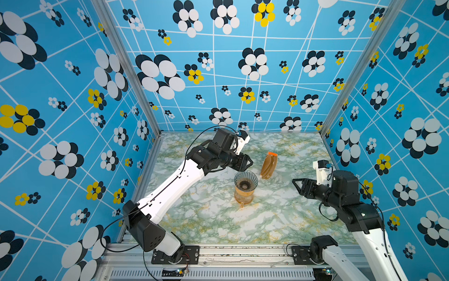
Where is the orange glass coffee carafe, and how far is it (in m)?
(245, 200), 0.916 m
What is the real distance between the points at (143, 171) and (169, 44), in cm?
74.0
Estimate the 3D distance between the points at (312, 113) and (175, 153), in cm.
93.7
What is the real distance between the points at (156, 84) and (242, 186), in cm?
75.1
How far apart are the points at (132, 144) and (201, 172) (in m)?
0.682
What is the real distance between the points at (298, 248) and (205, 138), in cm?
81.8
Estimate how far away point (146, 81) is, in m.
0.972
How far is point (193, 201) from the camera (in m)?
0.911
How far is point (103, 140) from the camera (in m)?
0.753
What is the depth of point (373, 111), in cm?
82.5
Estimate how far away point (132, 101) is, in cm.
96.6
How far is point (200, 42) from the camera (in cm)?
82.7
